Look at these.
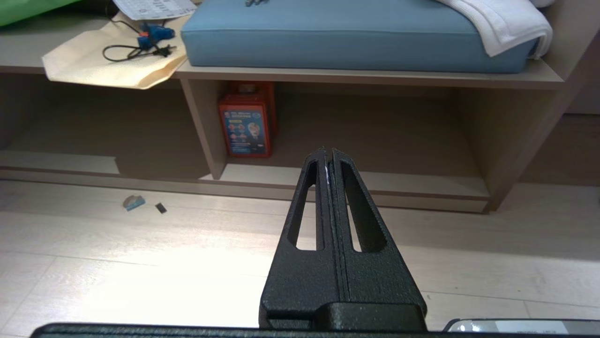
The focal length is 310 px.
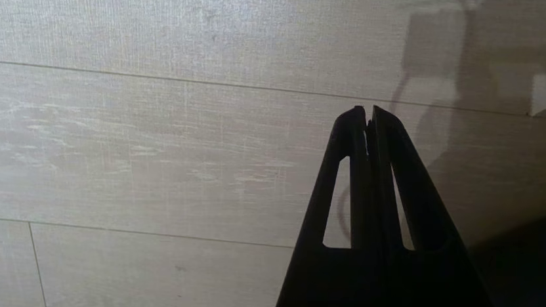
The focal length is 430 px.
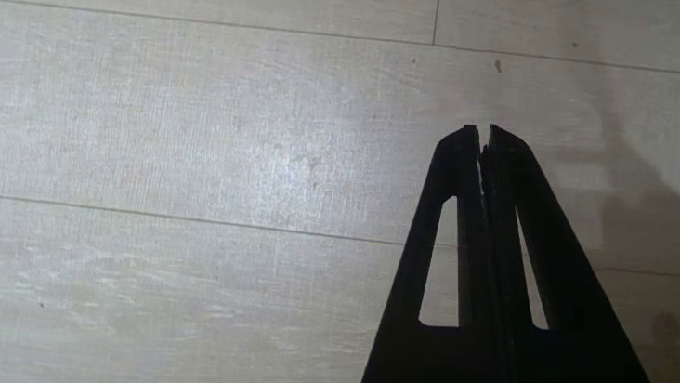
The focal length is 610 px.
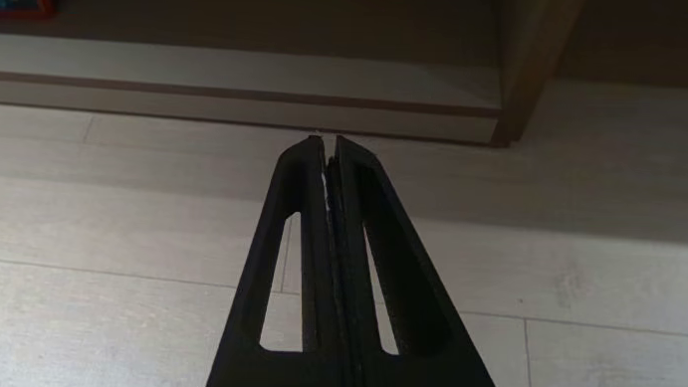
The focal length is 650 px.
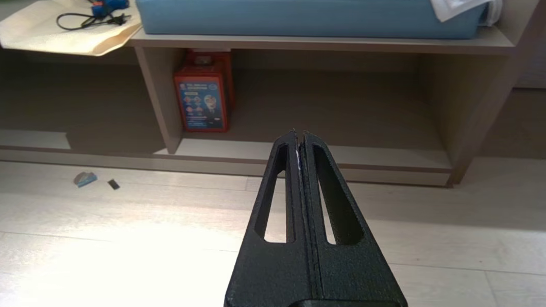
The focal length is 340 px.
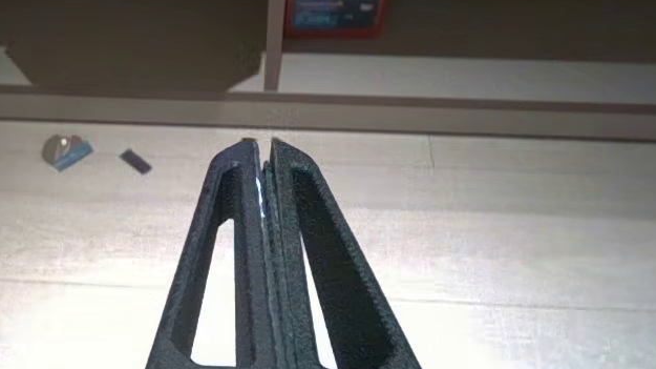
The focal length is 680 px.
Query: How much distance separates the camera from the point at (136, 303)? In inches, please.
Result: The depth is 30.3 inches.
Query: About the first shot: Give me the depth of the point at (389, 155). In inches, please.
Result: Somewhere near 37.9 inches.
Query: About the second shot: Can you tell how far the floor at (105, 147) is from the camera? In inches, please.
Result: Around 19.7 inches.
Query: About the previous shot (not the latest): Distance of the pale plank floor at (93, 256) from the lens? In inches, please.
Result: Estimated at 32.2 inches.
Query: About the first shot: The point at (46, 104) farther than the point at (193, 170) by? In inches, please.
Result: Close to 9.0 inches.
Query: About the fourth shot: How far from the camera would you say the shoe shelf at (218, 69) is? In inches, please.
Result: Somewhere near 34.3 inches.
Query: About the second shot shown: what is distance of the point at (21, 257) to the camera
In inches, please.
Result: 23.3 inches or so.
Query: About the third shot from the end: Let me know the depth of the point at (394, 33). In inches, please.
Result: Roughly 36.2 inches from the viewpoint.
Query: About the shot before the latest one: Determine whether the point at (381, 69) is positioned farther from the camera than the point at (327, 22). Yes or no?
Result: yes
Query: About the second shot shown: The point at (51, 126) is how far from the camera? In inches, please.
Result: That's 19.7 inches.
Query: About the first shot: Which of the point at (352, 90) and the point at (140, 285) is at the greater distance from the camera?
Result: The point at (352, 90) is further.
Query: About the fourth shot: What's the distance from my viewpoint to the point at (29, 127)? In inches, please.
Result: Close to 34.9 inches.
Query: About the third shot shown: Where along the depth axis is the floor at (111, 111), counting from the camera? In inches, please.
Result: Roughly 25.1 inches.
